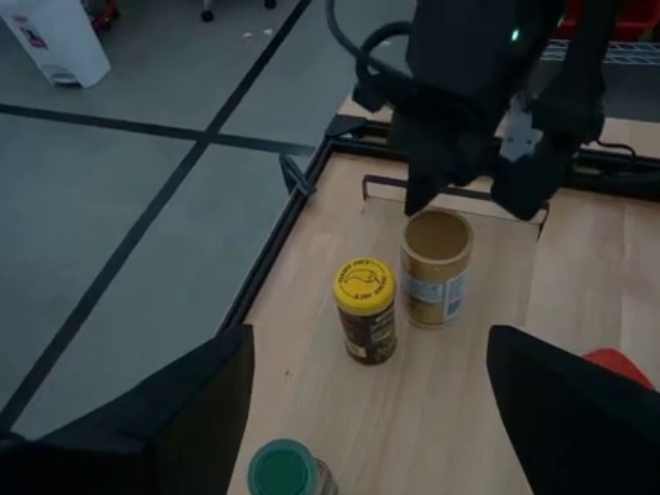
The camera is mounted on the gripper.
How far to go forward till I'm level with the jar at (292, 486) in cm? -> The forward distance from the fingertips along the tool axis to the jar at (292, 486) is 13.2cm.
Left or right: which way must the jaws travel to line up with the jar at (292, 486)? -> The lateral correction needed for the jar at (292, 486) is to the left.
Up or down, and how much, to bring the fingers in line with the jar at (292, 486) in the wrist camera picture in cm? -> Seen from the wrist camera, the jar at (292, 486) sits off the gripper axis vertically, at 17.3cm down.
